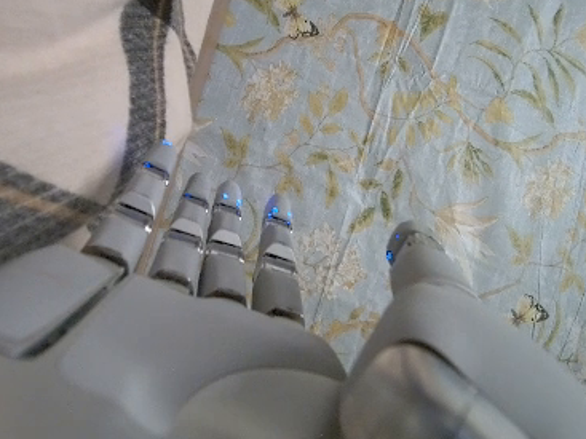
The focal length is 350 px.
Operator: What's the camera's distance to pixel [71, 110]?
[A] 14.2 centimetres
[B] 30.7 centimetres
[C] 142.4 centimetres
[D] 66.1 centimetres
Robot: A
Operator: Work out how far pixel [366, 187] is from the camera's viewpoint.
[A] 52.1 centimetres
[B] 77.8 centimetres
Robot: A
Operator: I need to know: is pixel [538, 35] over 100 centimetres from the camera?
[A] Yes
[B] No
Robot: B
